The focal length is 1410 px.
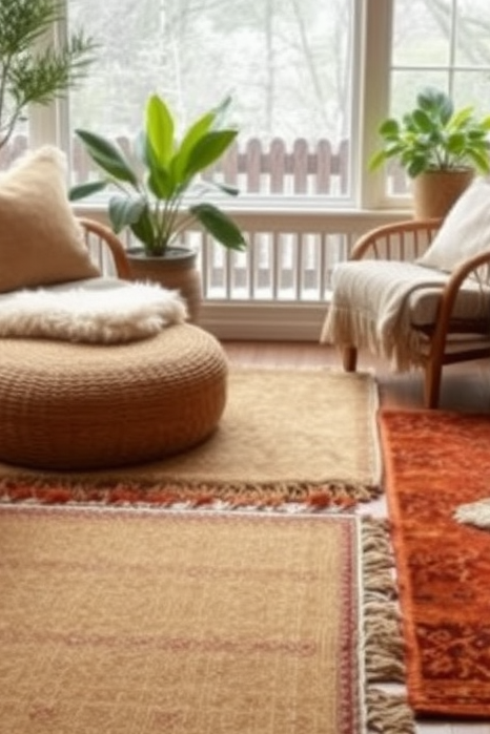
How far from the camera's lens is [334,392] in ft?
17.2

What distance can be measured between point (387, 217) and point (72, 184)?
55.0 inches

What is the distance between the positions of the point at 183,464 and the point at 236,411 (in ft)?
2.19

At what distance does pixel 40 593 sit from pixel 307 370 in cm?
240

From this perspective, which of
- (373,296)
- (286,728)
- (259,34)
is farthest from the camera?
(259,34)

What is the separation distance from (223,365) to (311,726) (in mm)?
1939

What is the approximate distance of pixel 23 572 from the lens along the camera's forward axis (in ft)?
11.4

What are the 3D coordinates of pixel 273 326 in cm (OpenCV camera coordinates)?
(13, -18, 617)

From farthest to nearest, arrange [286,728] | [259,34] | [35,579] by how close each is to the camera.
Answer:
[259,34]
[35,579]
[286,728]

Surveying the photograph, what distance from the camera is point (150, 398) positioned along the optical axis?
4243 millimetres

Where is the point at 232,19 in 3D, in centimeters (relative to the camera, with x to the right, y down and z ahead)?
(-5, -150, 606)

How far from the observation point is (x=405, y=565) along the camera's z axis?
11.7ft

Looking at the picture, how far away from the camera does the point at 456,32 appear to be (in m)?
5.95

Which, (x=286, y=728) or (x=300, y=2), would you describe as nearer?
(x=286, y=728)

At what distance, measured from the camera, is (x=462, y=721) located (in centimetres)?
282

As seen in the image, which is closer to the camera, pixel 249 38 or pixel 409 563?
pixel 409 563

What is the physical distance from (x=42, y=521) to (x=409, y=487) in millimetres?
1080

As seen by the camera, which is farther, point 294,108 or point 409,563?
point 294,108

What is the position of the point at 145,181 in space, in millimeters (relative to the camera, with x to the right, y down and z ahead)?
(-419, -784, 5919)

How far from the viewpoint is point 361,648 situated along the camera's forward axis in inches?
121

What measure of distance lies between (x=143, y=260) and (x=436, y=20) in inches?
65.4

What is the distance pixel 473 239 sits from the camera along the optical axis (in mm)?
5167

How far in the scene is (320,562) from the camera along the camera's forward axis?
3586 mm
